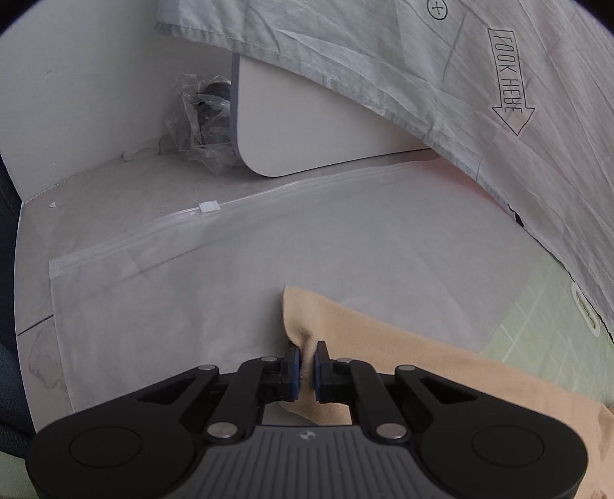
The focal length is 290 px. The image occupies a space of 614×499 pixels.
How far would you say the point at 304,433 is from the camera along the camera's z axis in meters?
0.06

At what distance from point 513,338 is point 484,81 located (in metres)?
0.28

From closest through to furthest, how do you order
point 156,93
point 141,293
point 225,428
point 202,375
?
1. point 225,428
2. point 202,375
3. point 141,293
4. point 156,93

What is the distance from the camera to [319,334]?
0.545 feet

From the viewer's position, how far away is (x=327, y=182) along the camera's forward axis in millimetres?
267

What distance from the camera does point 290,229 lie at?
22.3 centimetres

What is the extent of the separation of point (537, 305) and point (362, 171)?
256mm

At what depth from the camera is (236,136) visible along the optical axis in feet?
0.65

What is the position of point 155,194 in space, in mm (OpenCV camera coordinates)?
(-129, -74, 215)

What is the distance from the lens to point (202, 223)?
0.683 ft

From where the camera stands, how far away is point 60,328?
139mm

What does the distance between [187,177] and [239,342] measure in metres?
0.16

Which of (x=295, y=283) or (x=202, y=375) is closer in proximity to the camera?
(x=202, y=375)

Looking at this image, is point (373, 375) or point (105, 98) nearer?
point (373, 375)

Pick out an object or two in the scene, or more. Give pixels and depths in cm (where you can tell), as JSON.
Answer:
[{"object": "white board", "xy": [307, 127], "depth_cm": 23.0}, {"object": "clear zip bag", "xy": [230, 276]}, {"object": "beige sleeve", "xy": [384, 365], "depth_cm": 16.2}, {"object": "crumpled plastic bag", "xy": [200, 123], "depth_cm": 21.5}]

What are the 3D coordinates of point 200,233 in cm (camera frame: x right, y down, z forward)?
(-7.8, -3.5, 20.3)

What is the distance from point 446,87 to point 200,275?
317 millimetres

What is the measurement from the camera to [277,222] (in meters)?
0.23
